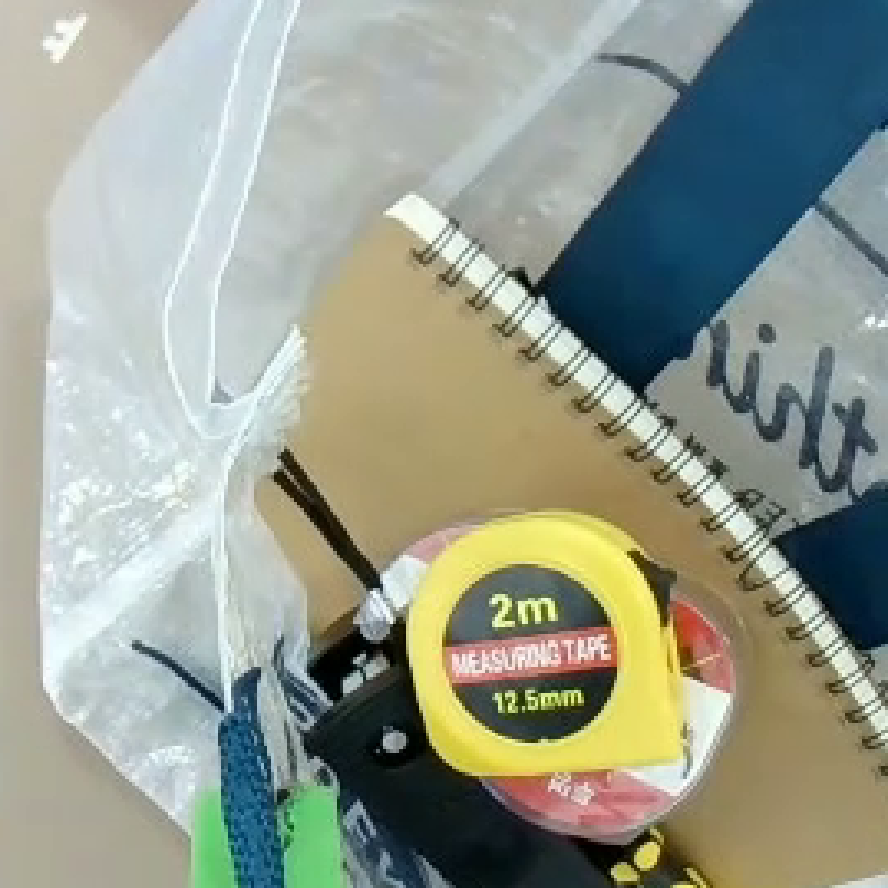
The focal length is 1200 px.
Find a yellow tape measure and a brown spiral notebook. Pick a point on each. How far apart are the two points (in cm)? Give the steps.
Yellow tape measure: at (543, 651), depth ≈ 22.0 cm
Brown spiral notebook: at (453, 401), depth ≈ 24.0 cm
Difference across the image ≈ 5.1 cm
Depth difference = 24.0 - 22.0 = 2.0 cm
Total distance = sqrt(difference across the image^2 + depth difference^2) = sqrt(5.1^2 + 2.0^2) = 5.5 cm
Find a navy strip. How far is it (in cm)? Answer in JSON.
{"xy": [830, 47], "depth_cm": 18.7}
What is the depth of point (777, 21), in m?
0.189
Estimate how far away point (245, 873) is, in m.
0.125
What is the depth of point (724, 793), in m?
0.267
